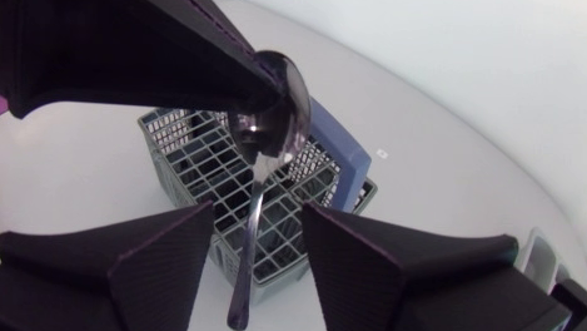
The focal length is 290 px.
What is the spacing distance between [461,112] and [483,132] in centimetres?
7.6

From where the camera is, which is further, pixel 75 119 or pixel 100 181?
pixel 75 119

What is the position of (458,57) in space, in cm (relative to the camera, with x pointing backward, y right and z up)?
(-52.8, 37.9, 22.7)

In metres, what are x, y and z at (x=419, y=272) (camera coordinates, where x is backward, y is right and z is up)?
(-0.047, 0.024, -0.020)

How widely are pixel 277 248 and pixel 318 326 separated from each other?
5.58 inches

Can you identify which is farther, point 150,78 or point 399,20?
point 399,20

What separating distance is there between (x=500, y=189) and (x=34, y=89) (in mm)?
649

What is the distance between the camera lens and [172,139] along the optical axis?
10.23 inches

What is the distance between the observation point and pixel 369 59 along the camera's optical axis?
68.9 centimetres

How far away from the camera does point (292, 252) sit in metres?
0.218

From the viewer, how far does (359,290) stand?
0.068 metres

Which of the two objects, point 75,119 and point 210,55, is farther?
point 75,119

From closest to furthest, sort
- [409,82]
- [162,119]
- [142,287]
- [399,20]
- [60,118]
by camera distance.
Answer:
[142,287] < [162,119] < [60,118] < [399,20] < [409,82]

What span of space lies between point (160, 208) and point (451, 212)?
17.27 inches

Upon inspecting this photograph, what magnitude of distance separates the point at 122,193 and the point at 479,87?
2.360 ft

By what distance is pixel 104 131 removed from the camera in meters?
0.399

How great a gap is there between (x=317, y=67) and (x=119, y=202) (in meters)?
0.487

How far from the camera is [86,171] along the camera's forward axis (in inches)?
13.64

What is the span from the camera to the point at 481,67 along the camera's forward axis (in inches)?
19.76

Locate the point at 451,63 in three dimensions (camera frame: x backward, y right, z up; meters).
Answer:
(-0.549, 0.367, 0.219)

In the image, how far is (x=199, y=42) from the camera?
0.064 meters

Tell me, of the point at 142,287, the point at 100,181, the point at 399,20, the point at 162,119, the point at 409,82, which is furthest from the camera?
the point at 409,82

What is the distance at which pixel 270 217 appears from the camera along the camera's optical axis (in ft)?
0.759
